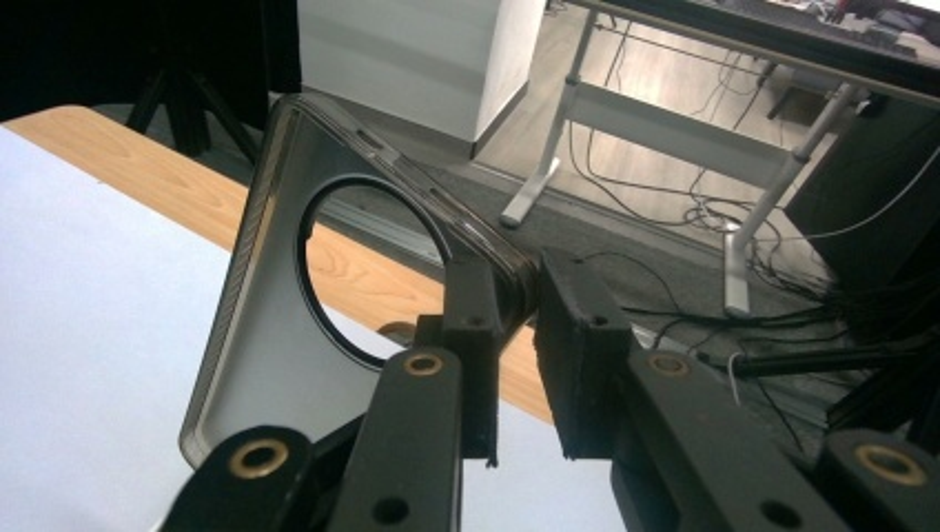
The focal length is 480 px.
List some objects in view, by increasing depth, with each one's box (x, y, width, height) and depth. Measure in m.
black tripod: [126, 2, 133, 162]; 1.459 m
white desk frame: [501, 9, 357, 308]; 1.516 m
white cabinet: [299, 0, 246, 142]; 1.683 m

